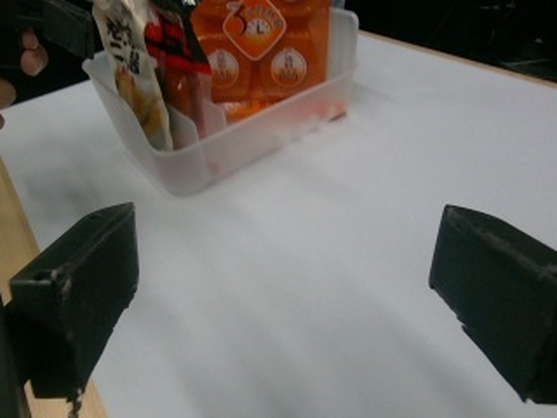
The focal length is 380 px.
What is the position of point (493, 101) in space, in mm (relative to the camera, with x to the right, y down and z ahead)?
(220, -110, 407)

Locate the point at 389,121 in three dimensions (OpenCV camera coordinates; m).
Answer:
(0.111, -0.089, 0.395)

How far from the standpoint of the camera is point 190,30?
0.257 metres

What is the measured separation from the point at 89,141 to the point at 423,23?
57.08 inches

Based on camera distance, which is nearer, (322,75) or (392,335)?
(392,335)

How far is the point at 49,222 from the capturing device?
311 mm

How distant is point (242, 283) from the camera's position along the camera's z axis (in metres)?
0.256

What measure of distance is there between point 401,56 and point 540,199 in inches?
11.20

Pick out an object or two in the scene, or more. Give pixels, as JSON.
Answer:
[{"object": "clear tub", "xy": [244, 138]}]

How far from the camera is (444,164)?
0.338 meters

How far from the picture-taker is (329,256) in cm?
26.9

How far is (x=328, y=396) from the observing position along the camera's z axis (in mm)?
201

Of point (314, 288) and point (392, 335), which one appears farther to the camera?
point (314, 288)

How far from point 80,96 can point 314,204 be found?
0.372 m

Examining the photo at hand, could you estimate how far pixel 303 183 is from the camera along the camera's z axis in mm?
329

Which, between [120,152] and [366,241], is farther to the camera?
[120,152]

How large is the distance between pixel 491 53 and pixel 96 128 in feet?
5.943

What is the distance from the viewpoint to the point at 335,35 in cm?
38.5
